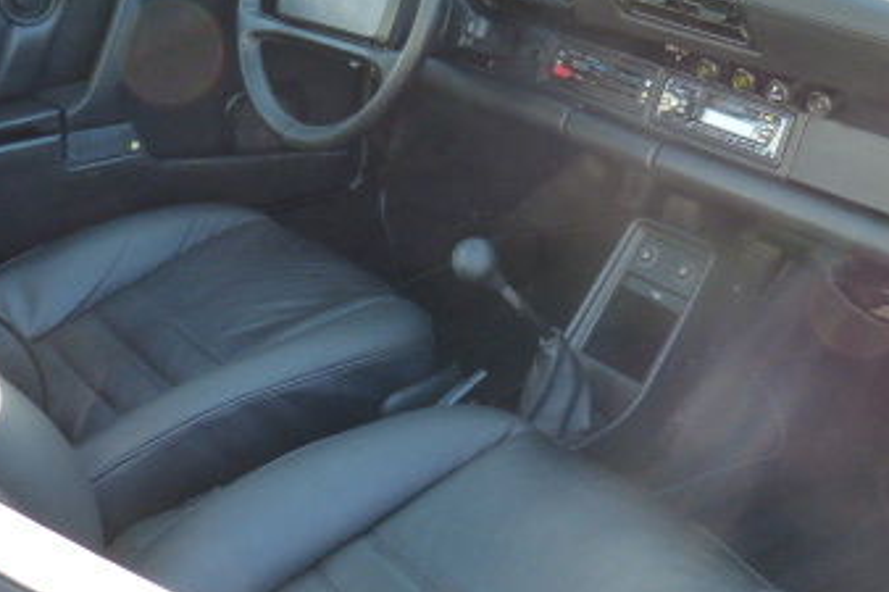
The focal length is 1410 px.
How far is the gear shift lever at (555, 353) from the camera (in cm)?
151.3
